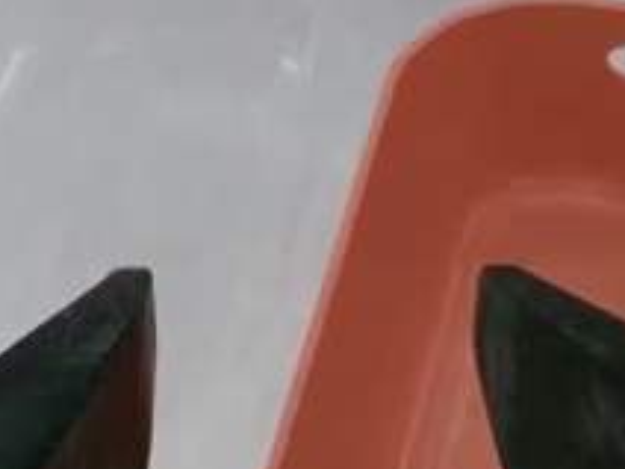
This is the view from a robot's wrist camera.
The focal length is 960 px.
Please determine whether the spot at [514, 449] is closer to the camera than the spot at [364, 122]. Yep
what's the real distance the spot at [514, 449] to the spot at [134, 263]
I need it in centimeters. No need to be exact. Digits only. 23
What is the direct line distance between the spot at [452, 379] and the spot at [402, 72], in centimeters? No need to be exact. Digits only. 10
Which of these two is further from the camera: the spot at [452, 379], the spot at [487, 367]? spot at [452, 379]
